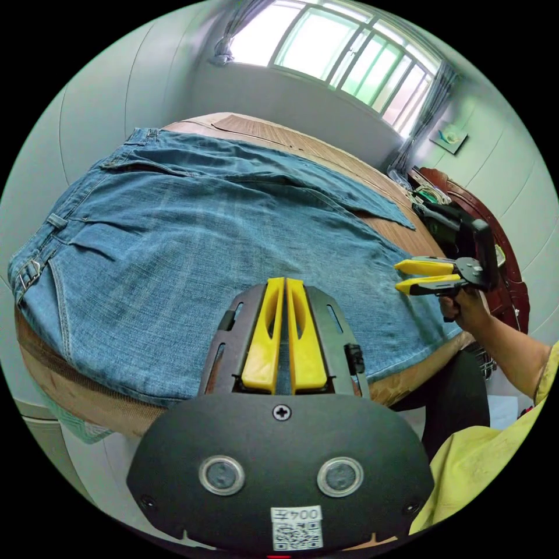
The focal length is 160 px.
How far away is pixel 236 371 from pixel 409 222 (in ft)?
2.951

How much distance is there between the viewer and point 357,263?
0.247 m

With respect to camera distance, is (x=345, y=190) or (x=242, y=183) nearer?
(x=242, y=183)

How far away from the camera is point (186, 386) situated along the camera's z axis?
0.091 meters

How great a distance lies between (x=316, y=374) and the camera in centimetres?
6.4

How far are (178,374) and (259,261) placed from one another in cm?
13.4

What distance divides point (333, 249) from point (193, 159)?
320mm

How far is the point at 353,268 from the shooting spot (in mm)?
237

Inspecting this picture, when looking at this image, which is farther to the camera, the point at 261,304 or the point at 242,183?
the point at 242,183

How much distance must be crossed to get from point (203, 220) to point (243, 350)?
172mm

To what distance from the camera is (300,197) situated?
276 mm

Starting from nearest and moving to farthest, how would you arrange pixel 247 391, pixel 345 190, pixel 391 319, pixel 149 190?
pixel 247 391
pixel 149 190
pixel 391 319
pixel 345 190

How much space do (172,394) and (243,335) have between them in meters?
0.075

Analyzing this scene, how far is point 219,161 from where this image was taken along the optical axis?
0.273 m

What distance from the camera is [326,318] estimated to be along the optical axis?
90 millimetres

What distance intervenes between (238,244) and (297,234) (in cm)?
9.0

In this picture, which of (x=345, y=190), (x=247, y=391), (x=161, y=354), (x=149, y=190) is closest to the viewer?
(x=247, y=391)

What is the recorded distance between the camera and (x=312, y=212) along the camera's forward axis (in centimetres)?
27.2

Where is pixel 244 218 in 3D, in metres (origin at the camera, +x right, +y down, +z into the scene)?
(-0.051, -0.091, 0.211)

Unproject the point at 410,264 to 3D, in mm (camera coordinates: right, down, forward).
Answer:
(255, -41, 266)

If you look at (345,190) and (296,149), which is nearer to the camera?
(345,190)

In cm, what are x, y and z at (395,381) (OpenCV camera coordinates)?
(16.3, 13.6, 17.7)

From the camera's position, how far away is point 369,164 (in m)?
1.581
